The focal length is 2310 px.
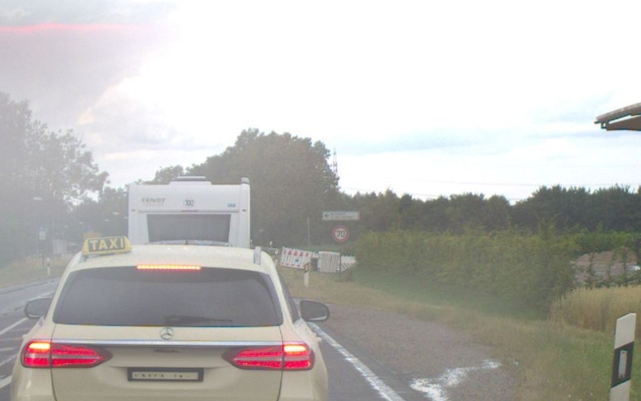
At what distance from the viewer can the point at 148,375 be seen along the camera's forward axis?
12.5 metres

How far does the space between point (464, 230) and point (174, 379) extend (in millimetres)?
63420

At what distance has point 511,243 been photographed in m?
61.5

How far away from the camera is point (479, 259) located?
70405mm

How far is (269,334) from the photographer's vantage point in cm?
1253

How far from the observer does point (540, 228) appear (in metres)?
58.9

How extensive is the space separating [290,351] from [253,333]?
23 cm

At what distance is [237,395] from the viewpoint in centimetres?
1247

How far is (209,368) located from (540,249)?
44736 millimetres

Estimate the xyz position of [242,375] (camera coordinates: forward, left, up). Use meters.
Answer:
(12.49, 0.42, -0.94)

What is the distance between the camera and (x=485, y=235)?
68160mm

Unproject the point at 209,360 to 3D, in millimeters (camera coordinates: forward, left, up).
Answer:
(12527, 604, -862)

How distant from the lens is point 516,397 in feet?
70.9

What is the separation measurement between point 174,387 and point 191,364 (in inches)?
7.4

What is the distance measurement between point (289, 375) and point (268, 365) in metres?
0.13

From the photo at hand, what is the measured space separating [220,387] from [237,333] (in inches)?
12.1

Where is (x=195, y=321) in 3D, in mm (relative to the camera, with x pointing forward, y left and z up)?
(12464, 676, -648)

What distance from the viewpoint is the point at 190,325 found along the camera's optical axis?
40.9 ft
